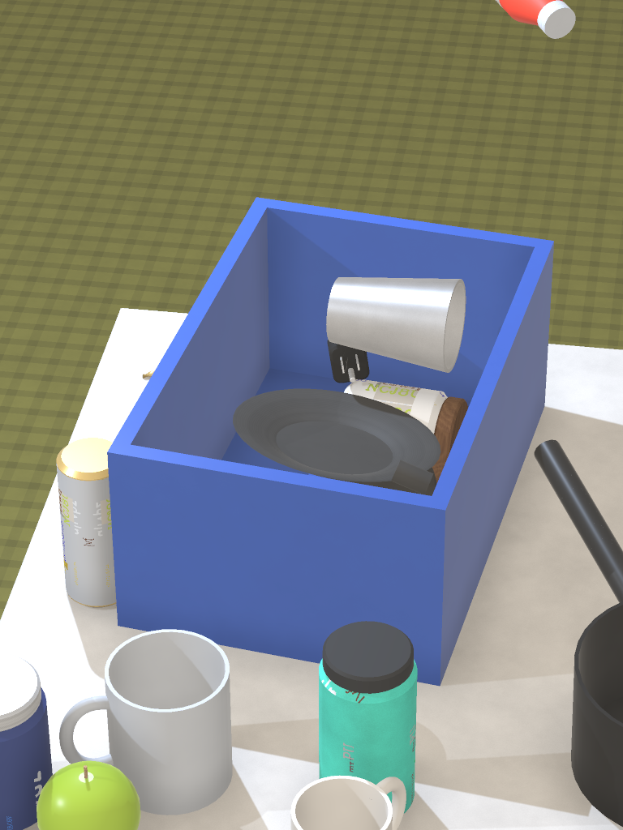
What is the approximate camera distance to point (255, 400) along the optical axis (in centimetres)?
215.6

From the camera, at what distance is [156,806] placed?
6.337 feet

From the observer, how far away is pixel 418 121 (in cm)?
401.7

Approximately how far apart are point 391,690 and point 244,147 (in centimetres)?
218.9

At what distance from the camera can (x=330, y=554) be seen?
2.002 m

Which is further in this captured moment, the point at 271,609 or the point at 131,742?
the point at 271,609

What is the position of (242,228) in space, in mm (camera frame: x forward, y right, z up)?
(2261, -58, 157)

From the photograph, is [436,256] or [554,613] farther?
[436,256]

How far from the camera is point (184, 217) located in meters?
3.798

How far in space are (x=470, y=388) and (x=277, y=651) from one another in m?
0.373

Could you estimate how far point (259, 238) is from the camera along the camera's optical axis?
2283 millimetres

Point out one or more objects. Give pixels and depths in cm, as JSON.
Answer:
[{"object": "plug", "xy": [347, 363], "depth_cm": 221.3}, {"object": "cup", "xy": [399, 318], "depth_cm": 214.7}]

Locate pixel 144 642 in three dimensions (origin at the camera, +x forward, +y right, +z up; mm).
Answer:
(1947, -121, -165)

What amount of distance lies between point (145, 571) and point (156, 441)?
0.102 metres

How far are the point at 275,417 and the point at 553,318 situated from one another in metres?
1.487

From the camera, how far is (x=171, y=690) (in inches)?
77.95

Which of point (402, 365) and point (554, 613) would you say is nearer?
point (554, 613)

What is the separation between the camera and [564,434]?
2.309 metres
